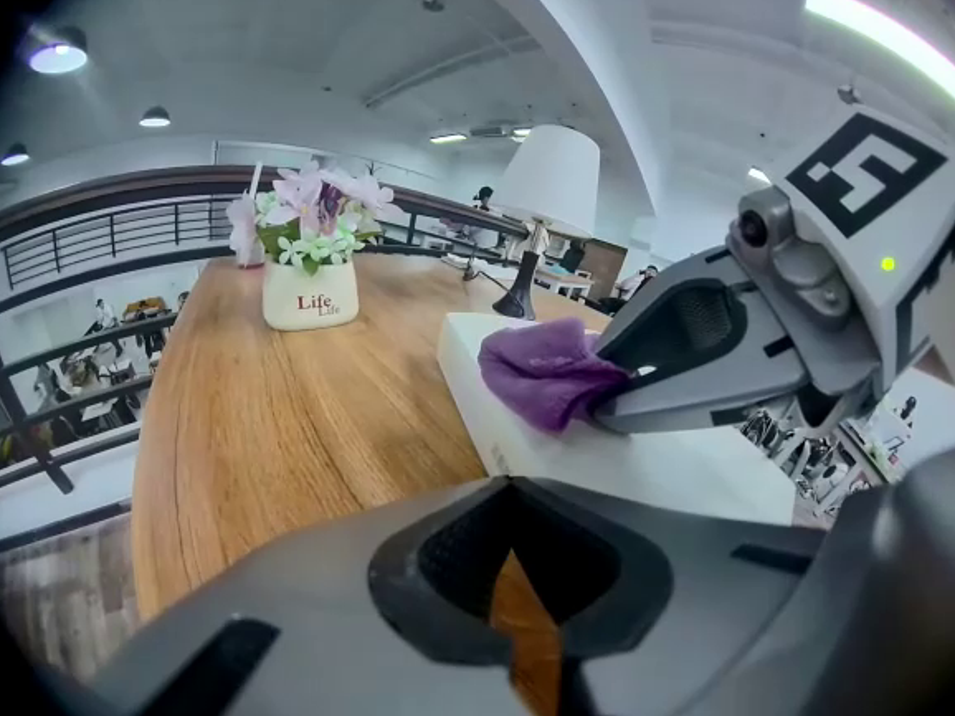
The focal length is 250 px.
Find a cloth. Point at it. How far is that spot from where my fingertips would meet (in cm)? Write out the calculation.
Where the fingertips would meet: at (525, 467), depth ≈ 11.0 cm
Cloth: at (551, 371), depth ≈ 12.0 cm
Ahead = object depth - fingertip depth = 12.0 - 11.0 = 1.0 cm
Right of the fingertips ≈ 1.3 cm
Down from the fingertips ≈ -4.4 cm
Distance = √(ahead² + right² + down²) = √(1.0² + 1.3² + (-4.4)²) = 4.7 cm
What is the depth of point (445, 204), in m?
0.97
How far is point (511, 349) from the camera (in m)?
0.13
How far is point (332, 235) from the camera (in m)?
0.20
